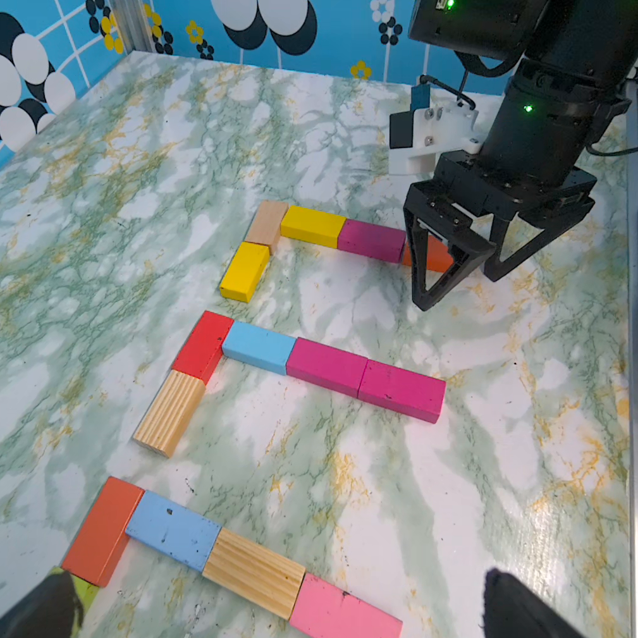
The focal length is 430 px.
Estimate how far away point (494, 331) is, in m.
0.357
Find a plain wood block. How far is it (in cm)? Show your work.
Position in the image: (247, 570)
Endpoints: (211, 552), (297, 594)
Span in pixels = √((297 - 211)² + (594 - 552)²) = 96 px
Actual span ≈ 5.8 cm
Depth = focal length × actual span / span in pixels = 430 × 5.8 / 96 = 26.0 cm
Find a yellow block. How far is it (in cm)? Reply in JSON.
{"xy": [247, 266], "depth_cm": 40.2}
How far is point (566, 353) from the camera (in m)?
0.341
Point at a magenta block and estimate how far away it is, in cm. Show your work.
Position in the image: (399, 390)
Endpoints: (362, 379), (442, 403)
Span in pixels = √((442 - 362)² + (403 - 379)²) = 84 px
Actual span ≈ 5.9 cm
Depth = focal length × actual span / span in pixels = 430 × 5.9 / 84 = 30.2 cm
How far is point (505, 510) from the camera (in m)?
0.284
